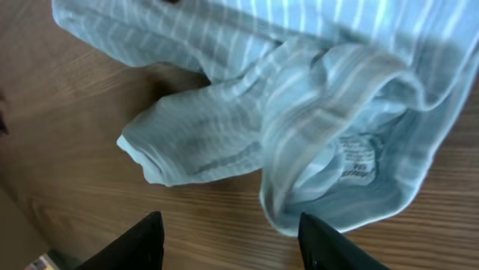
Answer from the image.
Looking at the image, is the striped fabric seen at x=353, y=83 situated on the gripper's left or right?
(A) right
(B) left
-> A
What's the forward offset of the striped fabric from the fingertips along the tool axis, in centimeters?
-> 2.8 cm.
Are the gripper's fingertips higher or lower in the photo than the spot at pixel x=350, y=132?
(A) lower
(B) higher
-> A
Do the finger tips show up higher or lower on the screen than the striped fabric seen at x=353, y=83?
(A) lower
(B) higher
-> A
